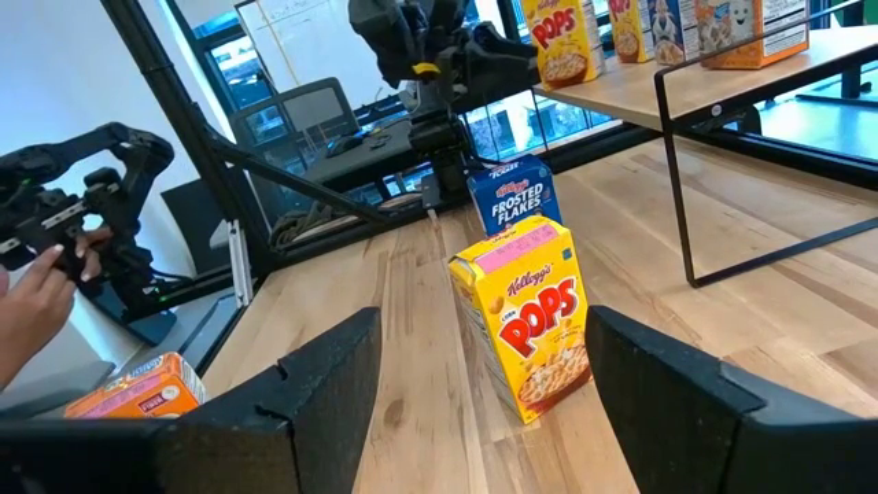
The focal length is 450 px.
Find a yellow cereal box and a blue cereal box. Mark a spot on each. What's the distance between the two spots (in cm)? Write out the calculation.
Yellow cereal box: pixel (516, 280), depth ≈ 27.2 cm
Blue cereal box: pixel (511, 190), depth ≈ 41.7 cm
Difference in the image plane ≈ 7.6 cm
Depth difference = 41.7 - 27.2 = 14.5 cm
Straight-line distance = √(difference in the image plane² + depth difference²) = √(7.6² + 14.5²) = 16.4 cm
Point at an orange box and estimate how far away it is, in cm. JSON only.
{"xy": [159, 391], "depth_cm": 27.8}
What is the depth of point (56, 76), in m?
2.747
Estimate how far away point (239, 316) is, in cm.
65.6
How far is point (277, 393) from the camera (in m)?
0.064
